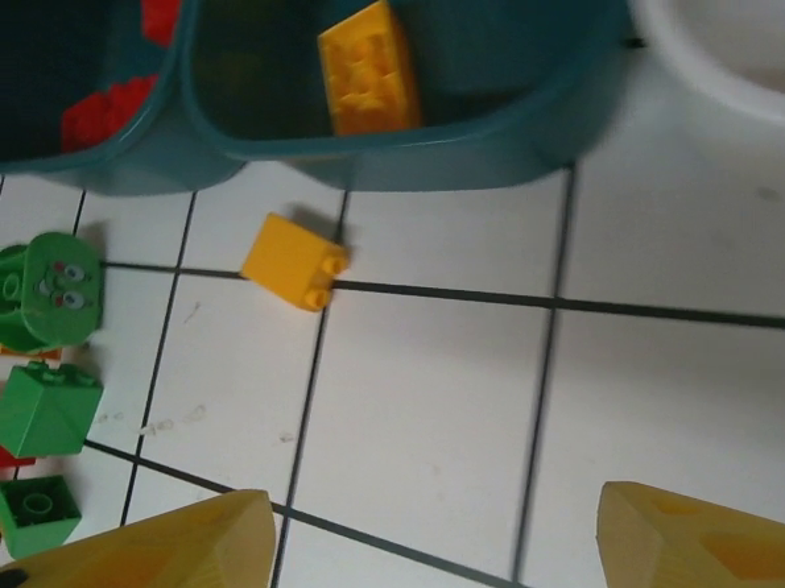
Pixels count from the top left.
Operator: Suppose the frame were flipped horizontally; would the yellow-orange brick at x=297, y=261 then be rightward of the green bricks?
Robot: no
Operator: Trimming the picture from its left side, which would disappear sooner: the yellow-orange brick at x=297, y=261 or the green bricks?
Robot: the green bricks
Operator: Taking image rows numbered from the bottom, is the row of the yellow-orange brick at x=297, y=261 minus the row of the green bricks positive or negative?
Robot: positive
Operator: Suppose the photo is turned upside down. Does the green bricks end up nearer the top than the yellow-orange brick at x=297, y=261?
Robot: yes
